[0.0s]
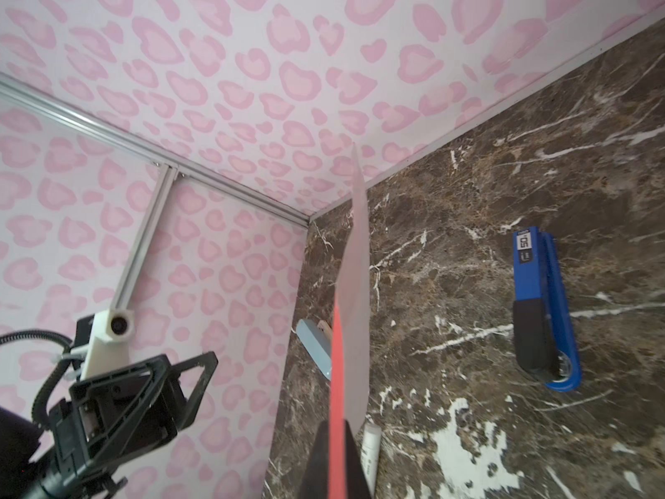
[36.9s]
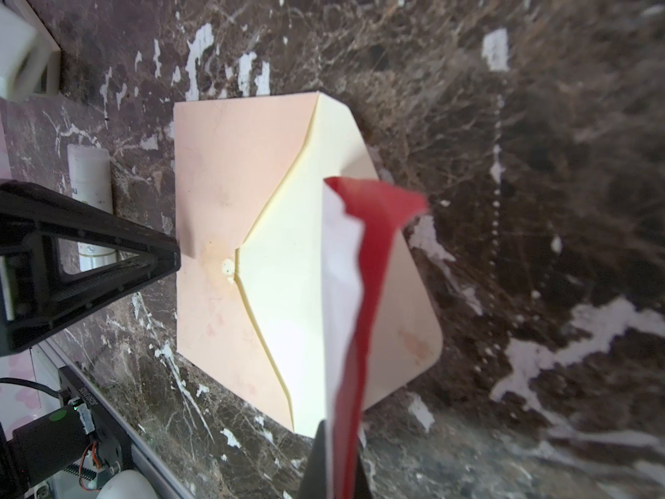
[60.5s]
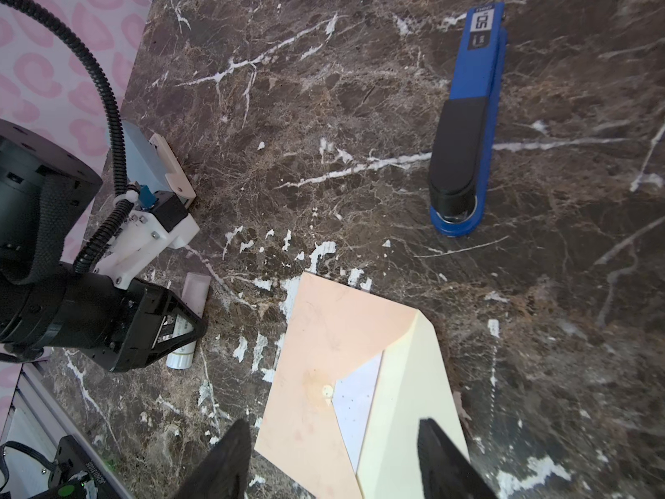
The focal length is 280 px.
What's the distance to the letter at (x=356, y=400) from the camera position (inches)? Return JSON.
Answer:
{"result_in": 8.9}
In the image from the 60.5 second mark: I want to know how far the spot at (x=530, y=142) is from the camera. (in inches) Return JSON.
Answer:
{"result_in": 7.9}
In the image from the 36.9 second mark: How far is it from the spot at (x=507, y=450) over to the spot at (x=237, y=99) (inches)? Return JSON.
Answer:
{"result_in": 7.2}
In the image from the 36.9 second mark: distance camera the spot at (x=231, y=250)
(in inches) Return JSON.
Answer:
{"result_in": 6.3}
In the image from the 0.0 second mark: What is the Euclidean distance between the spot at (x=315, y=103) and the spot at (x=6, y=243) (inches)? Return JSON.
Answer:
{"result_in": 25.6}
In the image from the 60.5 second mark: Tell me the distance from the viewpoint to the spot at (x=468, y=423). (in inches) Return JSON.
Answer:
{"result_in": 7.5}
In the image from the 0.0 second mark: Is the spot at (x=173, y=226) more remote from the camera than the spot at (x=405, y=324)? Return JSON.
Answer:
{"result": true}
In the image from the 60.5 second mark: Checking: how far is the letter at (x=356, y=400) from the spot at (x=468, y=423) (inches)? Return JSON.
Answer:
{"result_in": 3.2}
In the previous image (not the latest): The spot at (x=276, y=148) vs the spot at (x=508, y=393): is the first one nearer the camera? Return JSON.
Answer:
{"result": false}
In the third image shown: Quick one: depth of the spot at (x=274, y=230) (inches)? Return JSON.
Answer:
{"result_in": 11.6}
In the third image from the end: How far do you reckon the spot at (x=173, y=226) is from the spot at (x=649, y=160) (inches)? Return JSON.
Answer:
{"result_in": 32.8}
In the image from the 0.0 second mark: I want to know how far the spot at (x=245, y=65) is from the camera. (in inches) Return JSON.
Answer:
{"result_in": 18.2}
